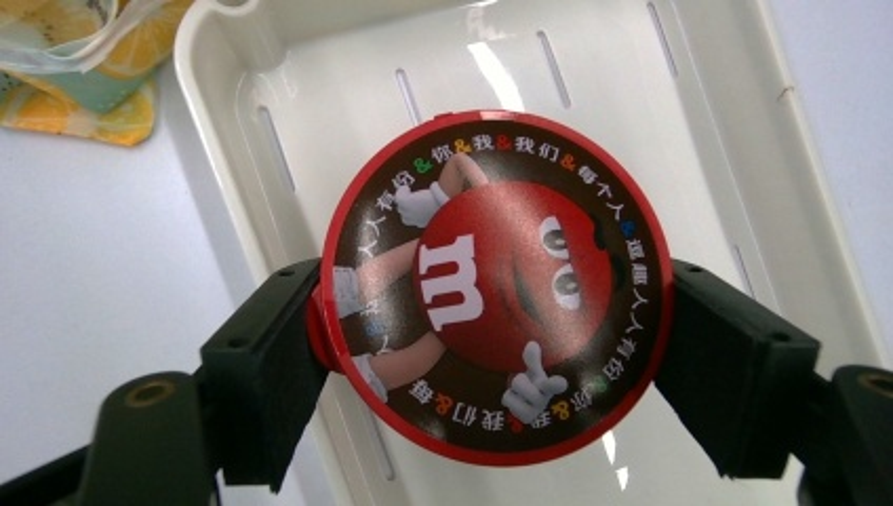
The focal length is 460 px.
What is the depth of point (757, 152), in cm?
19.1
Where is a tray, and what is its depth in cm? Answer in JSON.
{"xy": [314, 76], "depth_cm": 18.0}
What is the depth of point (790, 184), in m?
0.183
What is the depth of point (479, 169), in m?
0.086
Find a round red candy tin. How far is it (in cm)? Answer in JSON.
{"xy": [493, 294], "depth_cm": 8.2}
